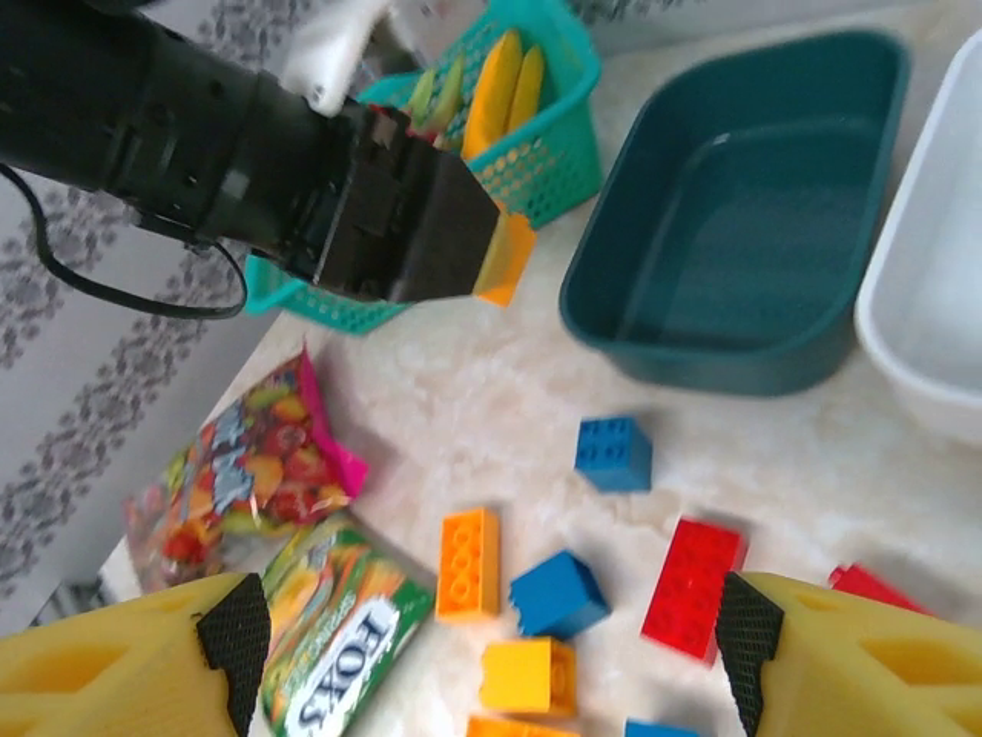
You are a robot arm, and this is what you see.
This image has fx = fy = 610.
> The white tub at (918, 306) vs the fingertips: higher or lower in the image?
Higher
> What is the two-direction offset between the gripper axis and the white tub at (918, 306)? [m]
Right: 0.224 metres, then down: 0.031 metres
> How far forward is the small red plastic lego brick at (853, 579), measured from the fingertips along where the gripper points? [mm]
Approximately 117 millimetres
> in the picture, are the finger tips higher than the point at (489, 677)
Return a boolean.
True
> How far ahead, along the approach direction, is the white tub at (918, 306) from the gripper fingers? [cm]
Approximately 22.8 centimetres
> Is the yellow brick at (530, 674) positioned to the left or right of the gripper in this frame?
Right
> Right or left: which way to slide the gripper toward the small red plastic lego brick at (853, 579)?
Right
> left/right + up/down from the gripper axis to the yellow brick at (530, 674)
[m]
Right: 0.019 metres, then down: 0.192 metres
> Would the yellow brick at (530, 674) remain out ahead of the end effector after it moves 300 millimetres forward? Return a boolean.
False
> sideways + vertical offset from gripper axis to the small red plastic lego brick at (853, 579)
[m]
Right: 0.151 metres, then down: 0.112 metres
